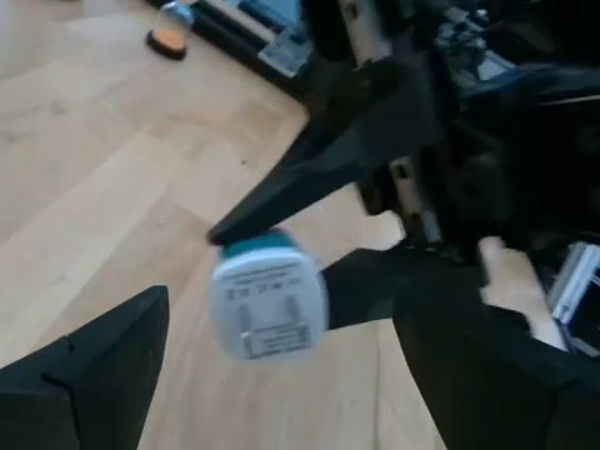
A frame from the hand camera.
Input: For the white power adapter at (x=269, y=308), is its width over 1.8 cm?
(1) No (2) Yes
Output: 2
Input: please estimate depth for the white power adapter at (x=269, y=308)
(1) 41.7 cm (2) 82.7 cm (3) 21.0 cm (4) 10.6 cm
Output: 4
